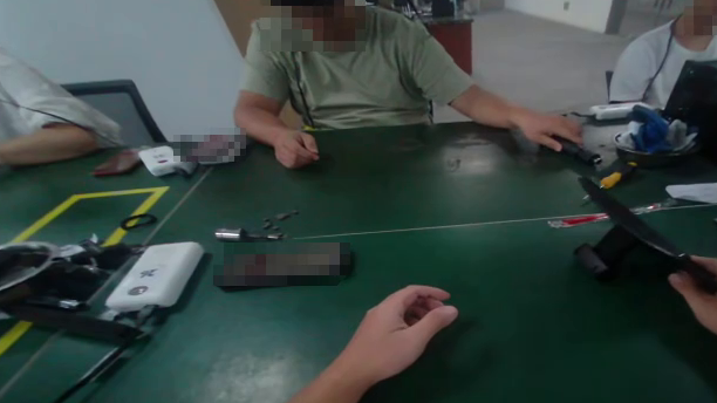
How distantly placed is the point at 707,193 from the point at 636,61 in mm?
940

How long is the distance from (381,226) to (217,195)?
387 millimetres

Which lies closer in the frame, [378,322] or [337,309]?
[378,322]

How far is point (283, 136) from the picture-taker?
905mm

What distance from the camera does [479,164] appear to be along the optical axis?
2.723 ft

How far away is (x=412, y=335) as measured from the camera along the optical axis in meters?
0.300

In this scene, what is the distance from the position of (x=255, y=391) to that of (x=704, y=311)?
47.6 centimetres

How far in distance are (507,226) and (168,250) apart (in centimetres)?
50.8

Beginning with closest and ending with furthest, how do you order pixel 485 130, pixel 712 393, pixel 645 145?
pixel 712 393 → pixel 645 145 → pixel 485 130

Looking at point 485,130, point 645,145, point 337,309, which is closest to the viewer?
point 337,309

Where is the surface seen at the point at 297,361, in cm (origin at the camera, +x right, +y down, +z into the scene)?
(-7.1, 22.4, 37.7)

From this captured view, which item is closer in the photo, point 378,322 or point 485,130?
point 378,322

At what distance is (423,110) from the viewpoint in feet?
4.106

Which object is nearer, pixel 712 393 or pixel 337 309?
pixel 712 393

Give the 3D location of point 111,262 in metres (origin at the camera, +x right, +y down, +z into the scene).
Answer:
(-0.374, 0.137, 0.673)

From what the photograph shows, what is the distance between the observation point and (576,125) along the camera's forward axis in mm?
810

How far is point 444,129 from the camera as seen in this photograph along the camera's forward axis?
43.10 inches

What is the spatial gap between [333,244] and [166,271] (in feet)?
0.727

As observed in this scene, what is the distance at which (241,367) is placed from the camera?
1.263 ft

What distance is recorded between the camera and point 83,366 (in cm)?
43.5

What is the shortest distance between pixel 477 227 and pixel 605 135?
0.613 metres

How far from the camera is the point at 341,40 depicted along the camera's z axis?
1.086 m

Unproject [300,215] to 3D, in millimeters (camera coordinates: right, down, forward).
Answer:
(-98, 38, 716)
